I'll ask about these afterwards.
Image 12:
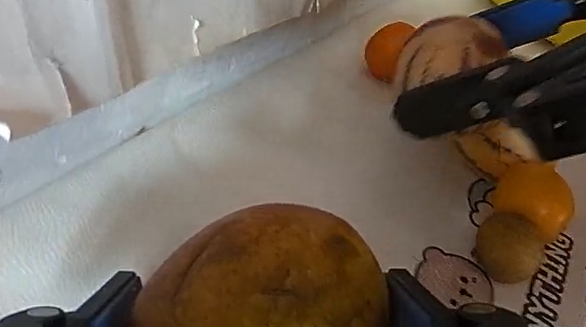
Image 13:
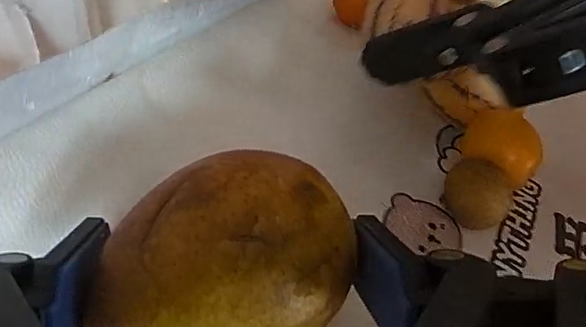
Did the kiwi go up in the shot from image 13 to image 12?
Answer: no
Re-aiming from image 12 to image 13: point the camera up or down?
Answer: down
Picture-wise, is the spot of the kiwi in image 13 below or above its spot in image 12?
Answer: above
